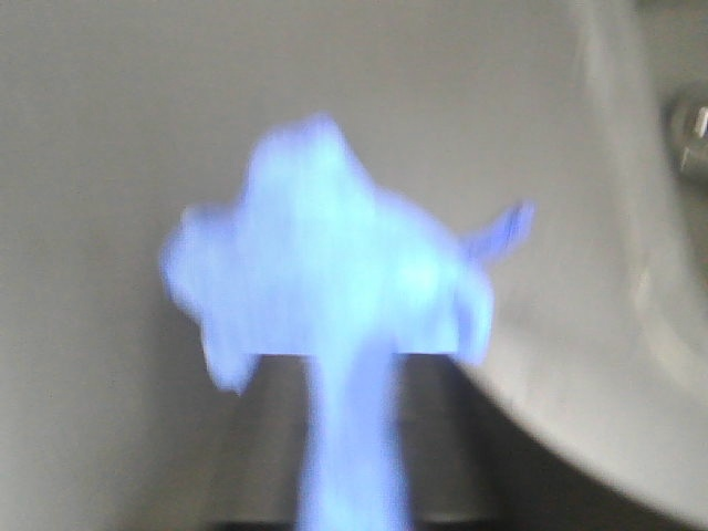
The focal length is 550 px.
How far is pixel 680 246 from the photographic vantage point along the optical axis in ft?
0.74

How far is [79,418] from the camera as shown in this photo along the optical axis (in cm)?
20.7

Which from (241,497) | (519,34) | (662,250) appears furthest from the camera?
(519,34)

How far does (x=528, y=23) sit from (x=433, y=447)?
0.22 metres

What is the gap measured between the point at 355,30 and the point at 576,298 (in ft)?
0.49

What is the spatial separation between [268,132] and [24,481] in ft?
0.53

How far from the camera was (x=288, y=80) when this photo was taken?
242 millimetres

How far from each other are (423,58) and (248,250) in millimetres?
119

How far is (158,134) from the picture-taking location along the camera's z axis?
0.23m

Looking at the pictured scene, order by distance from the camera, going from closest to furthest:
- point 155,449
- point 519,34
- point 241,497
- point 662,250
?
point 241,497, point 155,449, point 662,250, point 519,34

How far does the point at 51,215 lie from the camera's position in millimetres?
225

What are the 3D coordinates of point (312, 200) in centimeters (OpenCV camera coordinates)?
(-1.5, -1.7, 20.3)

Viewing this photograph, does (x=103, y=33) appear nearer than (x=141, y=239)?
No

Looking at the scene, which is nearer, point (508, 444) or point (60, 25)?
point (508, 444)

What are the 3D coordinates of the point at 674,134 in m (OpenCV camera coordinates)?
(0.138, -0.048, 0.239)

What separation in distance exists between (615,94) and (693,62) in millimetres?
40

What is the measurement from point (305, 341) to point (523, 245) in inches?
4.01

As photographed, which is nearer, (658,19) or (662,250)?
(662,250)

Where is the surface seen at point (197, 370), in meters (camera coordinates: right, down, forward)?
(-0.060, 0.048, 0.212)

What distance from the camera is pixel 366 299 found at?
17.8 centimetres

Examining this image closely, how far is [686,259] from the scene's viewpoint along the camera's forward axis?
0.23m

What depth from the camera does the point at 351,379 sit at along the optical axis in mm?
165

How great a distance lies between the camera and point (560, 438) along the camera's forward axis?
0.691ft
